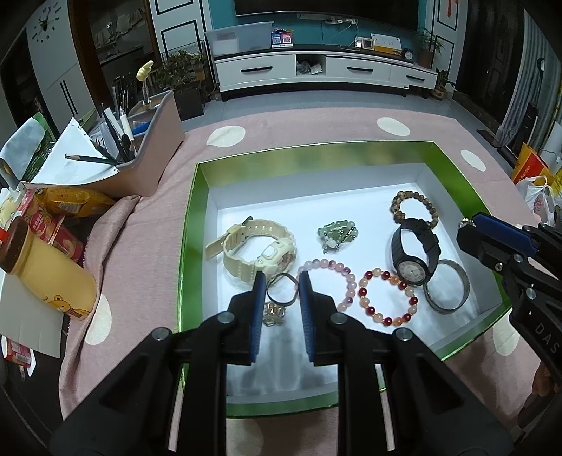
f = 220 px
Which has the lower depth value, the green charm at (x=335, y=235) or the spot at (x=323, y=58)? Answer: the green charm at (x=335, y=235)
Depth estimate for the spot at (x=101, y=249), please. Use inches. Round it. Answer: I'd estimate 8 in.
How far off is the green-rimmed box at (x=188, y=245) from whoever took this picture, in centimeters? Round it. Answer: Approximately 14 cm.
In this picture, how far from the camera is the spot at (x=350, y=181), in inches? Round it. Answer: Maybe 9 in.
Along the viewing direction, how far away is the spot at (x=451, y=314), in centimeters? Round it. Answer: The spot at (x=451, y=314) sits about 15 cm away.
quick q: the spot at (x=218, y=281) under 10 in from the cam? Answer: Yep
